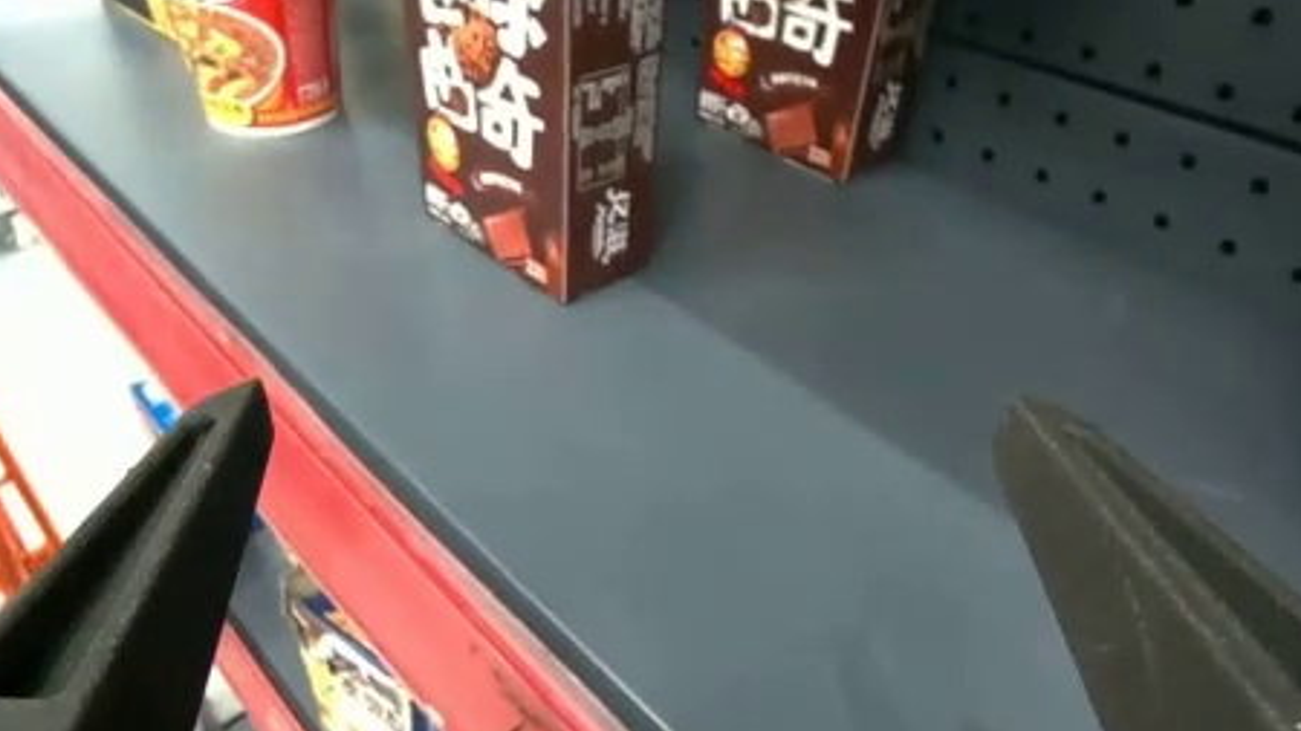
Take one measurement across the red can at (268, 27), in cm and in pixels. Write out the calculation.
True size ≈ 7.4 cm
Edges: (169, 31), (334, 26)
Size in pixels = √((334 - 169)² + (31 - 26)²) = 165 px
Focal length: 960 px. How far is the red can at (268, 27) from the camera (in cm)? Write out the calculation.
Depth = focal length · true size / size in pixels = 960 · 7.4 / 165 = 43.1 cm
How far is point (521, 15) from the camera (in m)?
0.309
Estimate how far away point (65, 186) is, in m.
0.429
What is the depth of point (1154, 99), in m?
0.371
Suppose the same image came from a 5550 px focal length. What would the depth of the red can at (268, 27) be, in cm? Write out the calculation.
Depth = focal length · true size / size in pixels = 5550 · 7.4 / 165 = 248.9 cm
